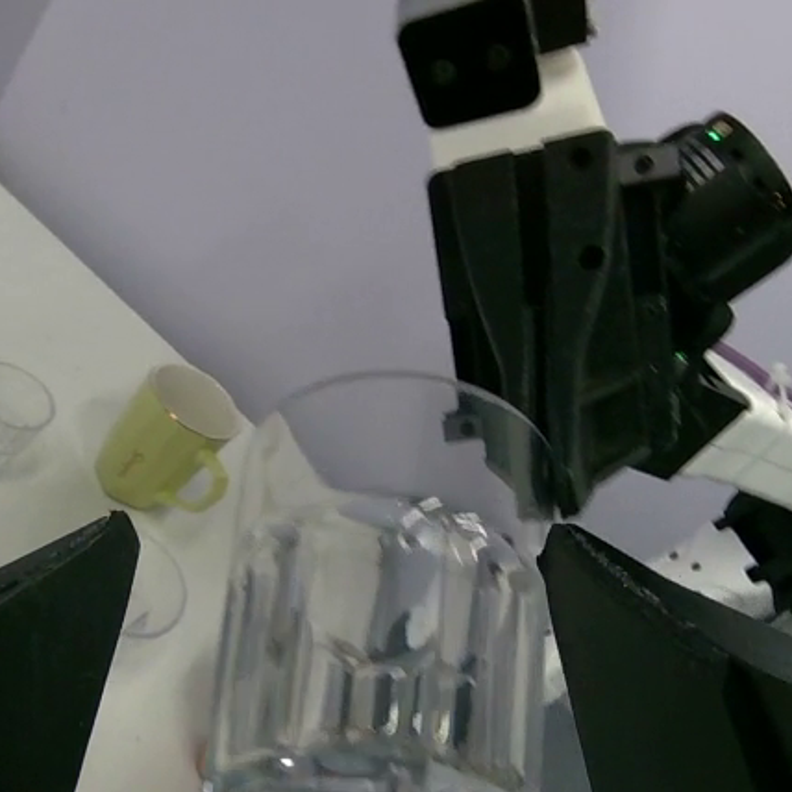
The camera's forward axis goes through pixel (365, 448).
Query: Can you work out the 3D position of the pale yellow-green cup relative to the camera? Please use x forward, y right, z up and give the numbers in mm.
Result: (589, -150, 26)
